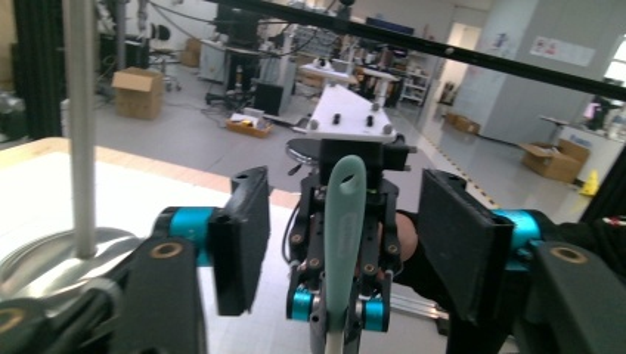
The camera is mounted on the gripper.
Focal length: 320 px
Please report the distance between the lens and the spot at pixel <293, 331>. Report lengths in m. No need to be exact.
The depth is 0.32 meters.
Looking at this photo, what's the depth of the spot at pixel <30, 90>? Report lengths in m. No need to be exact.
Close to 1.14 meters.
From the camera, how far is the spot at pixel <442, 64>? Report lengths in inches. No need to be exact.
182 inches from the camera.
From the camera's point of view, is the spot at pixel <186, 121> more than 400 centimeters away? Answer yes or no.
no
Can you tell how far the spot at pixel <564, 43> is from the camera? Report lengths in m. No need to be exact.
I'd estimate 4.04 meters.
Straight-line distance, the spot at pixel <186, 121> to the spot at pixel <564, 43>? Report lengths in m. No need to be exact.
Just about 4.65 meters.
